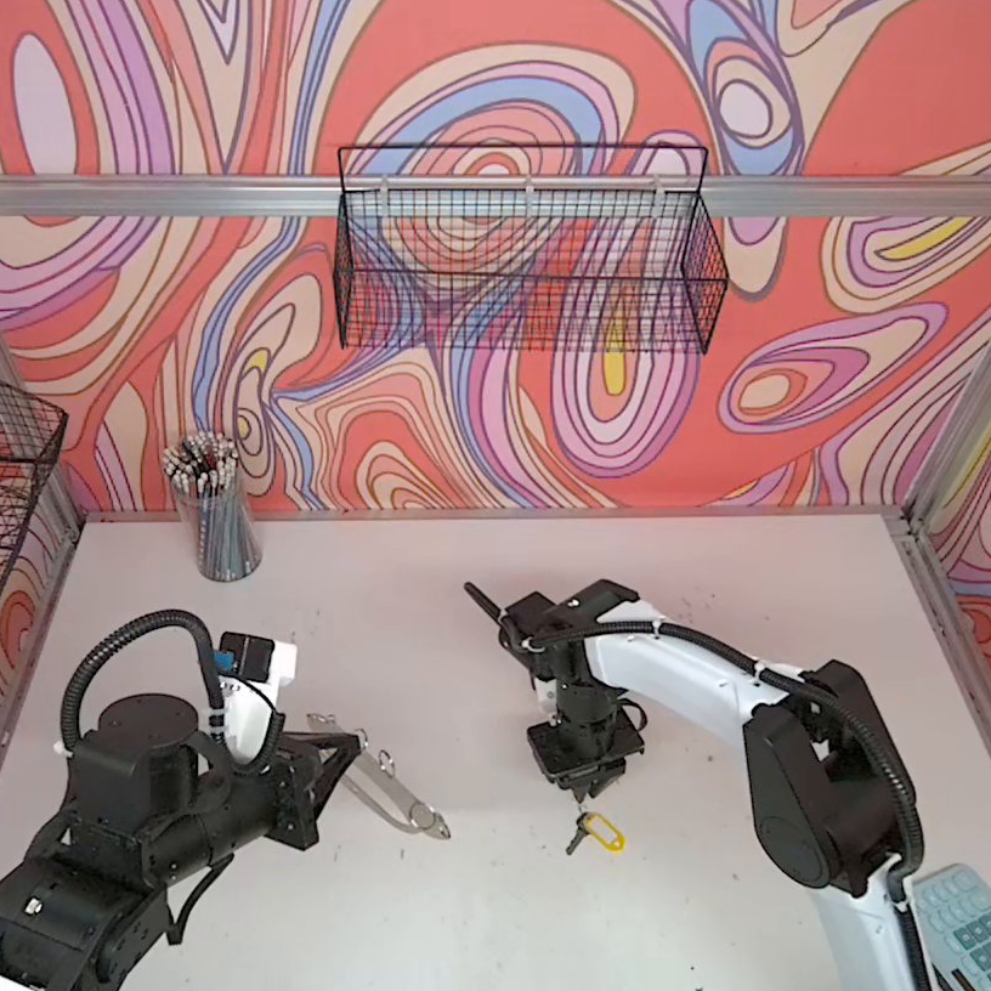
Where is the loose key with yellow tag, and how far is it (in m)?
(594, 827), 0.945 m
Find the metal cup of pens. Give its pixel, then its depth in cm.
(203, 471), 104.0 cm
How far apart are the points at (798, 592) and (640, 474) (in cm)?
26.5
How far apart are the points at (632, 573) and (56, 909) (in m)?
0.924
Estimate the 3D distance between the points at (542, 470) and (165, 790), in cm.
82.9
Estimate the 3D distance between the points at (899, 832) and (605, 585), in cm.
29.6
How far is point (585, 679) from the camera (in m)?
0.752
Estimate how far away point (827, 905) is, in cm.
60.9
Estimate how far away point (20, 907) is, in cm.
48.4
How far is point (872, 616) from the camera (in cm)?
114.0
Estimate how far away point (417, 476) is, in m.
1.240
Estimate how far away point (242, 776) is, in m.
0.603
